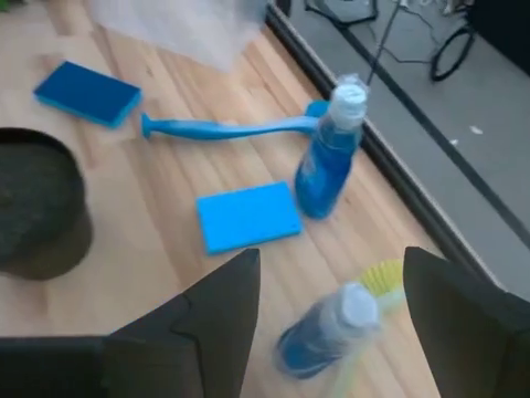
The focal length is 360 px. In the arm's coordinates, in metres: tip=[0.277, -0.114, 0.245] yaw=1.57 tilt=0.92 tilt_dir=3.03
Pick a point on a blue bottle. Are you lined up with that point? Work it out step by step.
Blue bottle: at (327, 325)
Spot straight below the gripper: (272, 366)
Error right in the image ≈ 0.023 m
Error up in the image ≈ 0.008 m
Image right, in the arm's axes = (cos(yaw), sin(yaw)) = (cos(1.57), sin(1.57)) = (0.001, 1.000)
Image up, in the arm's axes = (-sin(yaw), cos(yaw)) = (-1.000, 0.001)
Move = error right · image right + error up · image up = 0.023 · (0.001, 1.000) + 0.008 · (-1.000, 0.001) = (-0.008, 0.023) m
Target = tip + move = (0.277, -0.114) + (-0.008, 0.023) = (0.269, -0.091) m
Length of the move = √((-0.008)² + 0.023²) = 0.024 m
Lined up (within 0.02 m)? 0.024 ≥ 0.02, so no
